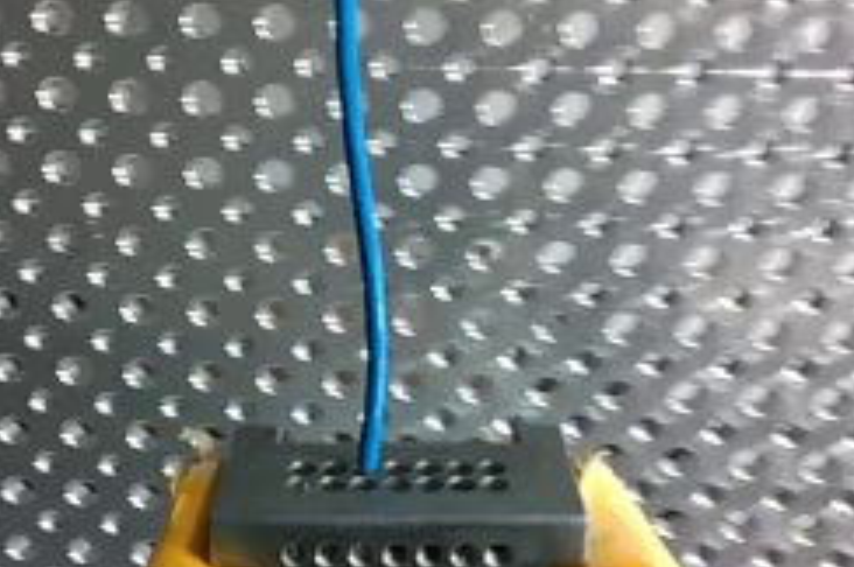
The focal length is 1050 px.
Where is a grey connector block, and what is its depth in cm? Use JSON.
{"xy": [393, 502], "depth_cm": 11.8}
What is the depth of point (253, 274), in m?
0.302
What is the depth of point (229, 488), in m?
0.123
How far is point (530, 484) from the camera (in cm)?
12.0
